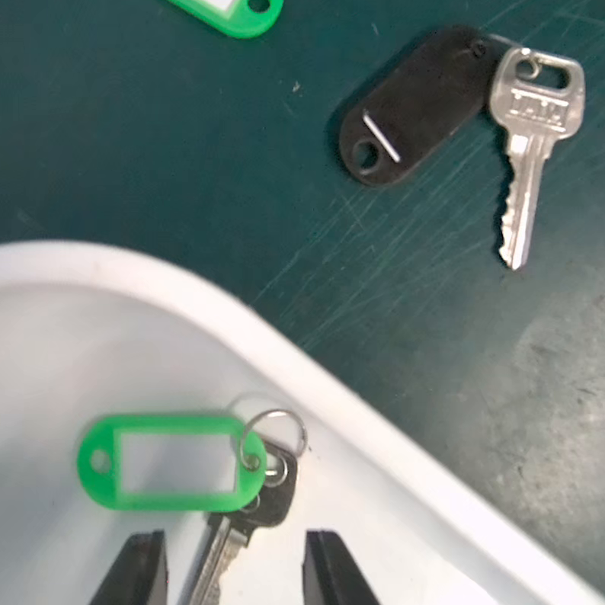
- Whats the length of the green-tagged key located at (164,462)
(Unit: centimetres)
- 5 cm
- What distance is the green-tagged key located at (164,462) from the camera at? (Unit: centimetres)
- 12 cm
